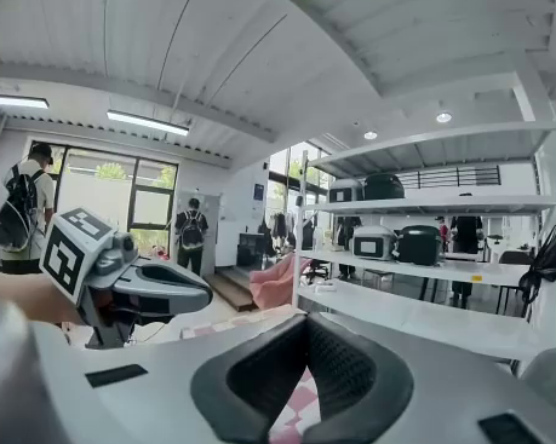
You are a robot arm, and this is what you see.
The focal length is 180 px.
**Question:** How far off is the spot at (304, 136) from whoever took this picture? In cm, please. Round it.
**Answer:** Roughly 265 cm.

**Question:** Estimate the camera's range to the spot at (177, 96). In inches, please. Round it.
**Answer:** Roughly 72 in.

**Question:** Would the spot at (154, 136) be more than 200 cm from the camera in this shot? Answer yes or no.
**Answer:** Yes.

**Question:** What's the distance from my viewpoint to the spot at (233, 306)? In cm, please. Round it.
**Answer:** Roughly 263 cm.

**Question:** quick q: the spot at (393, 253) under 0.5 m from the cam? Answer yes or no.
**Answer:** No.

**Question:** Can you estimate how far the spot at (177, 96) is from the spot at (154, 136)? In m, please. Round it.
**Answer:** Roughly 2.14 m.

